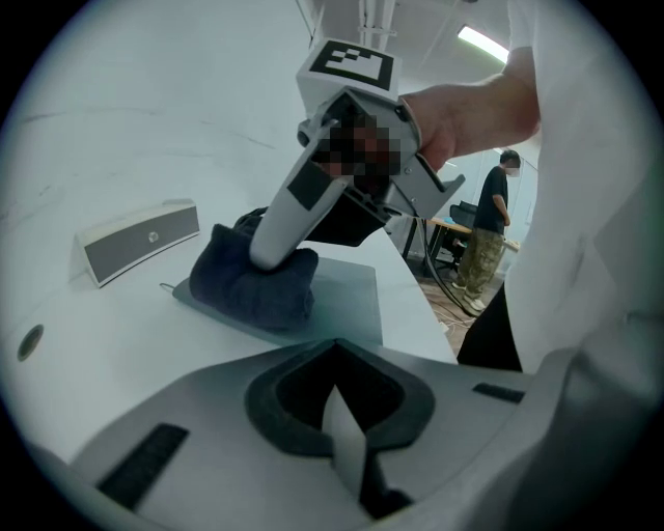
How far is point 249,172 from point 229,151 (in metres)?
0.131

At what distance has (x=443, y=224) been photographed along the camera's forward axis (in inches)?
66.11

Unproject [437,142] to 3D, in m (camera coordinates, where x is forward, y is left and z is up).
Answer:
(0.106, -0.096, 0.111)

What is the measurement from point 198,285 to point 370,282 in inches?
7.35

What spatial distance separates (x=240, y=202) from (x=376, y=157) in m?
0.611

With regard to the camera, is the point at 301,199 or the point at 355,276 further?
the point at 355,276

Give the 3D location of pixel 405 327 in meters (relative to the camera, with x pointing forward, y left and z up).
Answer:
(0.145, -0.075, -0.065)

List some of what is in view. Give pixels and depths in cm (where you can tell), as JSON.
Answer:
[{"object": "cloth", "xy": [255, 286], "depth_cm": 10.8}, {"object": "grey-fronted box", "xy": [140, 242]}, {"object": "notebook", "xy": [349, 301], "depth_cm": 16.6}]

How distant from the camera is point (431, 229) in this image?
204.2 centimetres

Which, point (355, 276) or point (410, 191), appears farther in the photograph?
point (355, 276)

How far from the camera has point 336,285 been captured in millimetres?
187

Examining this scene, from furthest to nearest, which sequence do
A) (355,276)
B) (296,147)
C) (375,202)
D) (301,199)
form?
(296,147) → (355,276) → (375,202) → (301,199)

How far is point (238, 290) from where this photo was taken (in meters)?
0.106

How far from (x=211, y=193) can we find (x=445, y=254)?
2.770 meters

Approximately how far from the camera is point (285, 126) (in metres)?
0.623

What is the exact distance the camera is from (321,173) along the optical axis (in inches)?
3.79

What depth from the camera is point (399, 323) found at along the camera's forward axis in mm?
150

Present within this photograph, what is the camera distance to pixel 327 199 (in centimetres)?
10.0
